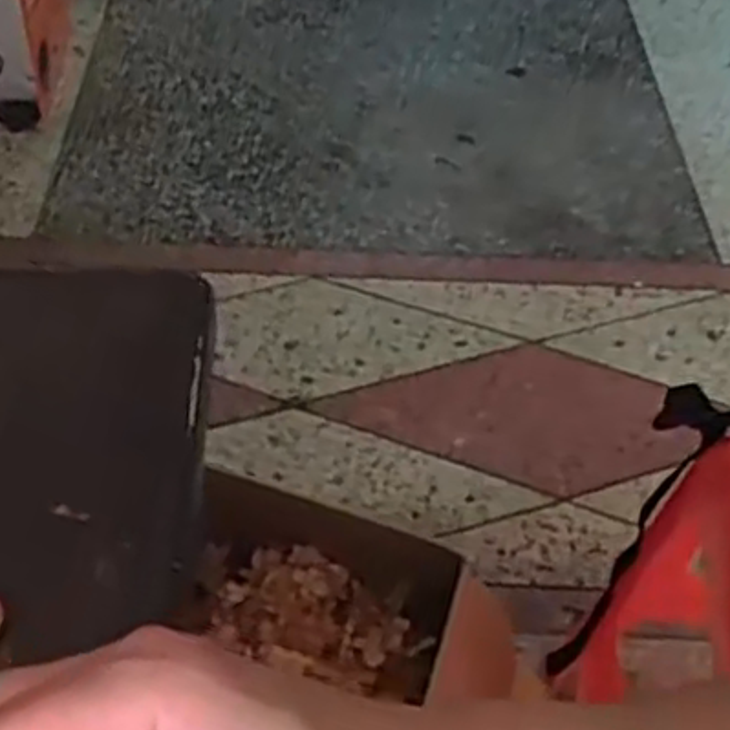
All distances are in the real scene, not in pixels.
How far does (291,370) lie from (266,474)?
17.2 centimetres

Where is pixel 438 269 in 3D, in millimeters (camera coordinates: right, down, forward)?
(109, -143, 1640)

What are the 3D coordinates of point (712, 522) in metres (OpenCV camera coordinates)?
(0.281, 0.126, 0.925)

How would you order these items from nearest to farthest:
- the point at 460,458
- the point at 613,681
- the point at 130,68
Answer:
the point at 613,681, the point at 460,458, the point at 130,68

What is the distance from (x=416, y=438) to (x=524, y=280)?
349 mm

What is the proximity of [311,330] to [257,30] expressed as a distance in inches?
31.73

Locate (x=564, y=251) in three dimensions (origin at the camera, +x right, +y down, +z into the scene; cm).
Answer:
(29.9, -17.2, 166.2)

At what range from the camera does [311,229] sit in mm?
1668

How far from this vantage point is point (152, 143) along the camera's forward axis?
1.796 m

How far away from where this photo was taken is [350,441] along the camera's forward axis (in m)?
1.388

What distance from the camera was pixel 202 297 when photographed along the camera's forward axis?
467 mm

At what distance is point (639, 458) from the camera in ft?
4.651

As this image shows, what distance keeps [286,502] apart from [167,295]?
612 millimetres

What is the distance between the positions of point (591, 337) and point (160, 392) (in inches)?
46.89

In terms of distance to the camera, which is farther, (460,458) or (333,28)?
(333,28)

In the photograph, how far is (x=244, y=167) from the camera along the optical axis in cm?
176.7

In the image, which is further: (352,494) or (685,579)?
(352,494)

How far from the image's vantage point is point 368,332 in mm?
1520

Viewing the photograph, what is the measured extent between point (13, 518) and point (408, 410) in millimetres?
1061

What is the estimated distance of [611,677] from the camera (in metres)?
1.230

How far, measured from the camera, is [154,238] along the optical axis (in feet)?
5.394

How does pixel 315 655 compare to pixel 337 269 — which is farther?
pixel 337 269

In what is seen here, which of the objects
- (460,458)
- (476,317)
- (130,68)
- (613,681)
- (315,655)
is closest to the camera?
(315,655)
